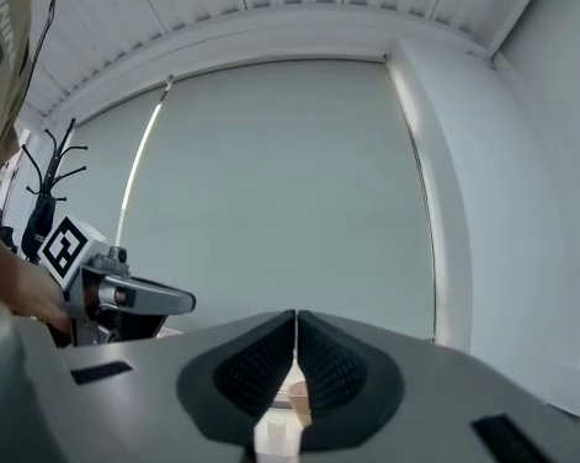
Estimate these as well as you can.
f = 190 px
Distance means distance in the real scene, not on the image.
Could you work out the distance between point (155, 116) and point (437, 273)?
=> about 203.3 centimetres
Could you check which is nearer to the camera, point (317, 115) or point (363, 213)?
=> point (363, 213)
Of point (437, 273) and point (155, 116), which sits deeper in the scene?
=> point (155, 116)
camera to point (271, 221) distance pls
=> about 83.7 centimetres
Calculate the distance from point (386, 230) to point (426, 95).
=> about 74.2 centimetres
